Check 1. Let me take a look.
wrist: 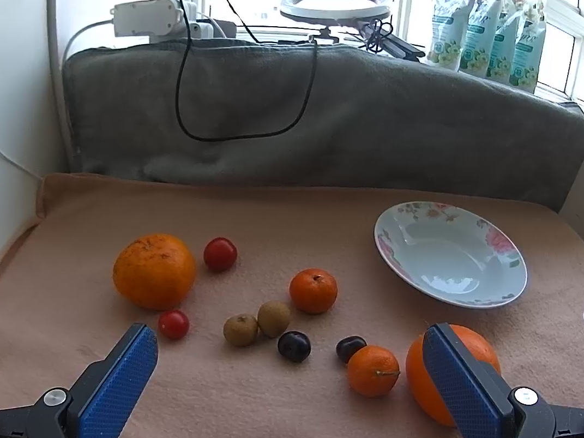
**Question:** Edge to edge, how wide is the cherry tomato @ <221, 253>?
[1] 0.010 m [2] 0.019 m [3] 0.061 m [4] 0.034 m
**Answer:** [4] 0.034 m

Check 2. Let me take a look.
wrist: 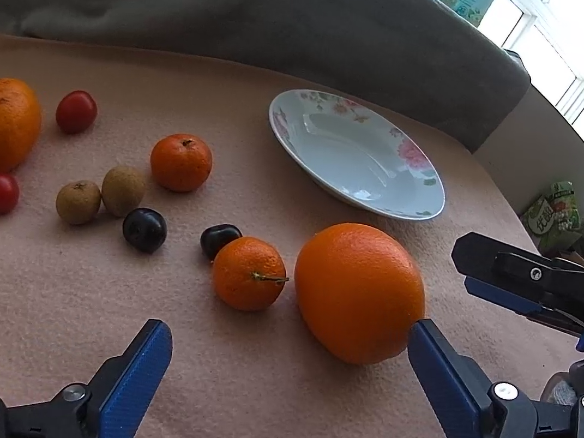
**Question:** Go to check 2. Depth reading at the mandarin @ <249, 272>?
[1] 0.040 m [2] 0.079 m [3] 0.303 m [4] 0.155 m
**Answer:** [4] 0.155 m

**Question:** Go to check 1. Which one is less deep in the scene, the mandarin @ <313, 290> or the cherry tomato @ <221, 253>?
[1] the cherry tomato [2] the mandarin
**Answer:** [2] the mandarin

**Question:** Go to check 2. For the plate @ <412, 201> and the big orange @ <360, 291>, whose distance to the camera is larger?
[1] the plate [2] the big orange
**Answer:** [1] the plate

